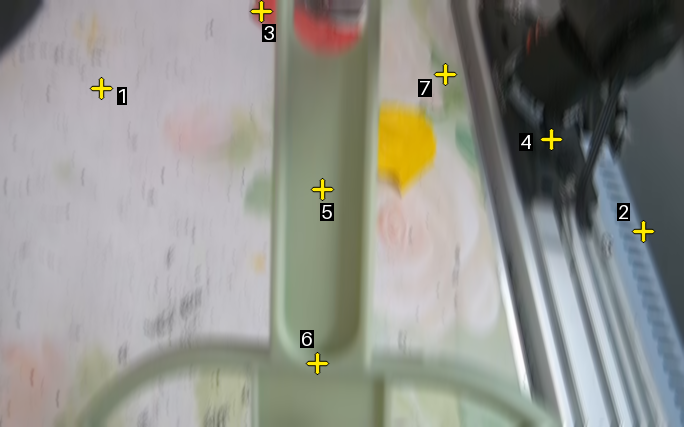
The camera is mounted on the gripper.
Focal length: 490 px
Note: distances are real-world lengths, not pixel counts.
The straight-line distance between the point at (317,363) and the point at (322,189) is 29 mm.
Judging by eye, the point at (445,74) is 409 mm from the camera.
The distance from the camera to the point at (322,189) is 87 mm.
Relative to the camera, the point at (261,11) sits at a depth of 357 mm.
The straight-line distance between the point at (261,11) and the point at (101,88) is 132 mm.
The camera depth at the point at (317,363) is 88 mm.
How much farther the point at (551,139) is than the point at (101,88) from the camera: 113 mm.
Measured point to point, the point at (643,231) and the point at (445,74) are 206 mm apart.
